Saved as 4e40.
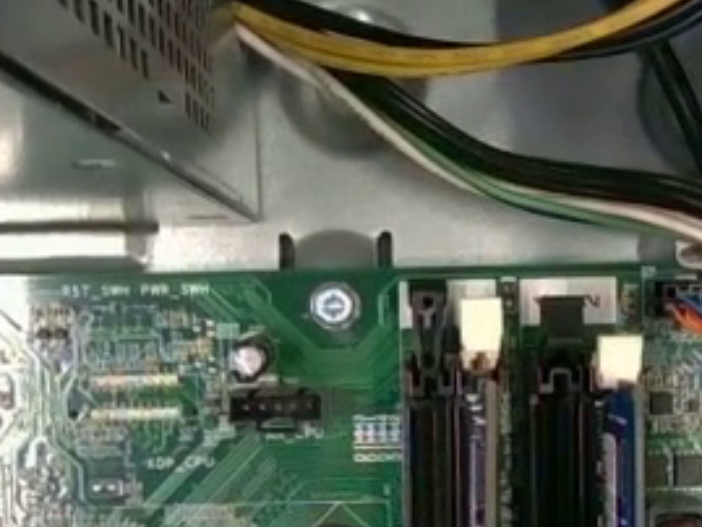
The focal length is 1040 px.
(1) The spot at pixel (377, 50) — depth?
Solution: 15.5 cm
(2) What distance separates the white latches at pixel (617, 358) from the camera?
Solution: 15.3 cm
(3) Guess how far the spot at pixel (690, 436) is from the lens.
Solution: 17.3 cm
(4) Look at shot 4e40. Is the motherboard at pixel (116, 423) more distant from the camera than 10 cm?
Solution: Yes
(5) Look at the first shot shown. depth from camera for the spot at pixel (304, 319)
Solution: 17.7 cm
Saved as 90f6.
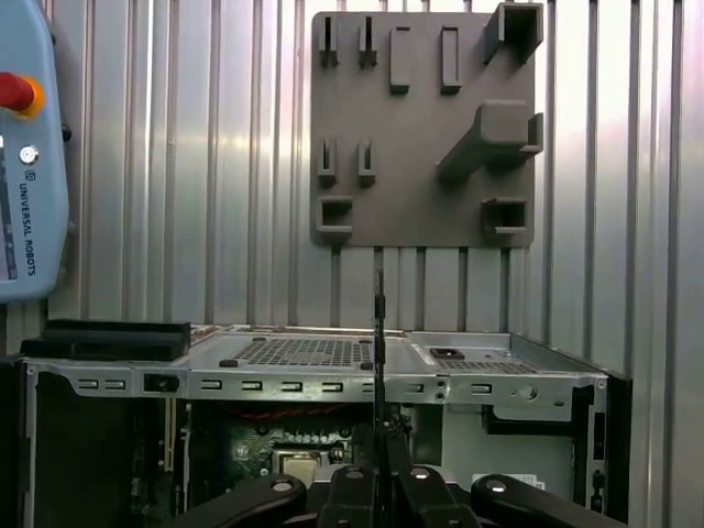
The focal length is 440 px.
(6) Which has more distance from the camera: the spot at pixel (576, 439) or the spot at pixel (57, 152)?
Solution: The spot at pixel (57, 152)
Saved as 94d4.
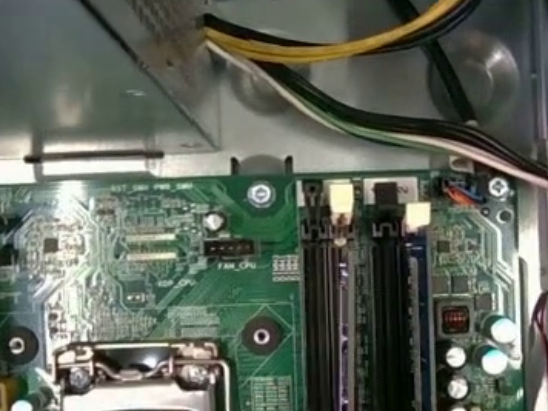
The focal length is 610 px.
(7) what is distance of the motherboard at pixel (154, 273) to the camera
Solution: 19.0 cm
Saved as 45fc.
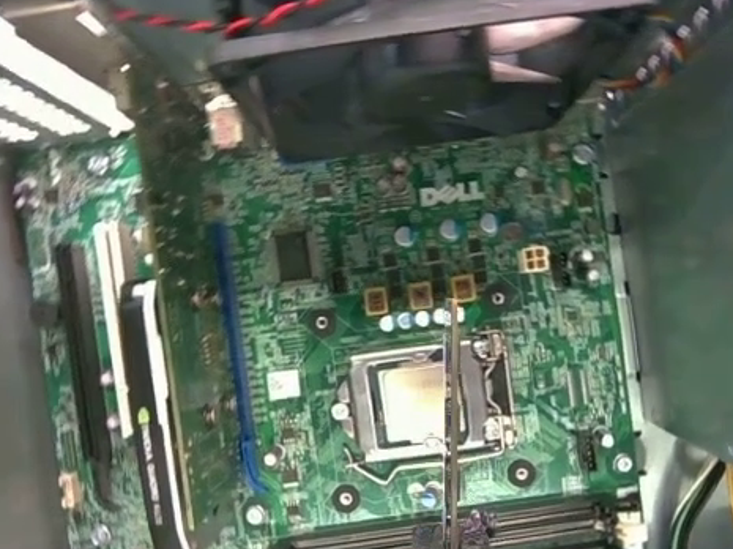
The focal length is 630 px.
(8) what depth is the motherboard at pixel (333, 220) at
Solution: 26.8 cm
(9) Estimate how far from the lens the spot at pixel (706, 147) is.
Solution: 18.5 cm
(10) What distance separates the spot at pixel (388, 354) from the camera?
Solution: 26.0 cm
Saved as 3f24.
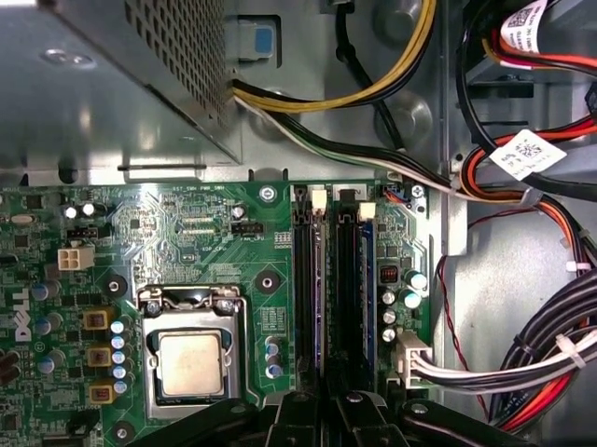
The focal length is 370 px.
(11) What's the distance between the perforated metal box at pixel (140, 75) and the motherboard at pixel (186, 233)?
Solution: 12.7 cm
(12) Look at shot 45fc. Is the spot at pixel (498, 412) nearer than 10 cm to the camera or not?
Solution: No
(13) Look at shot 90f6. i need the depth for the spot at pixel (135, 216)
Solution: 40.7 cm
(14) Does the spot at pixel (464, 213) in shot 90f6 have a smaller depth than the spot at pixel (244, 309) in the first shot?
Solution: No
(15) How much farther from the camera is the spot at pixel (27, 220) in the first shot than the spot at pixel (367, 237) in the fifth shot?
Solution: 2.5 cm
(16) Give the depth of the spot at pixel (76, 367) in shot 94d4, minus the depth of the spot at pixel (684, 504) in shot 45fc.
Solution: -6.2 cm
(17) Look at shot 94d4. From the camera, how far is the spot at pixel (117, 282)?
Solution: 19.0 cm
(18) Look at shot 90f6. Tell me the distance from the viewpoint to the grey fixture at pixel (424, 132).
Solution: 40.0 cm
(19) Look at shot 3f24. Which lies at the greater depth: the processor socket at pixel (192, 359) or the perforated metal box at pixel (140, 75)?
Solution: The processor socket
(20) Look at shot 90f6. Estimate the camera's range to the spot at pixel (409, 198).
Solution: 40.1 cm
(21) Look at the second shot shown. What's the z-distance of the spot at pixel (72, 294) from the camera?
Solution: 40.6 cm
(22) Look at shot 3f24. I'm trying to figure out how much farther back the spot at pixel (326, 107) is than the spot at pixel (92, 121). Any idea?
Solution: 5.9 cm
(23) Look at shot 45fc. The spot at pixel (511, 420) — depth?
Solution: 25.8 cm
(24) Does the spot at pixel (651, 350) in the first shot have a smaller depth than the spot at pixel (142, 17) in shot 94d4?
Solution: No
